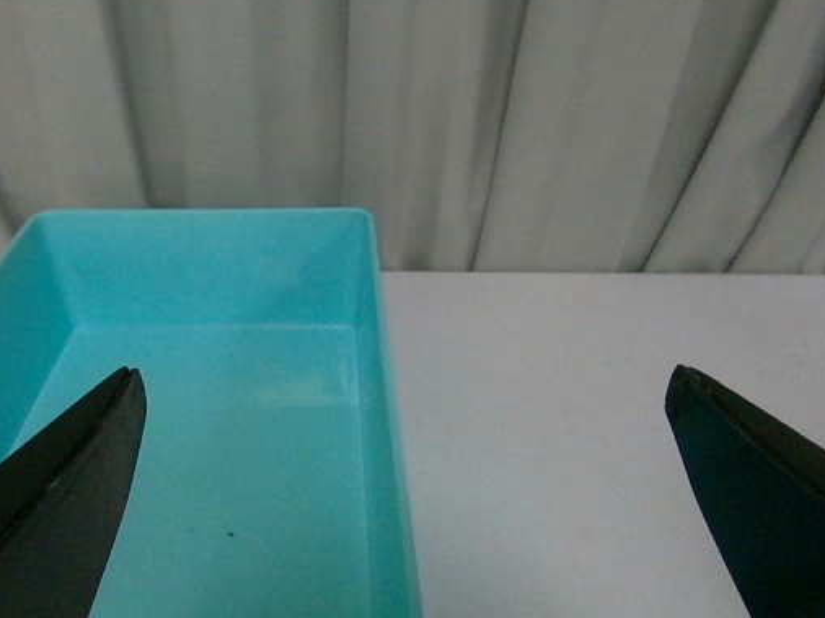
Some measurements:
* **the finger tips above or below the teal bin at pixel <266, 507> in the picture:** above
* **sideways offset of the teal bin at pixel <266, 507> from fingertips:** 4.9 centimeters to the left
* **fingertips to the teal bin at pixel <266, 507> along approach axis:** 16.5 centimeters
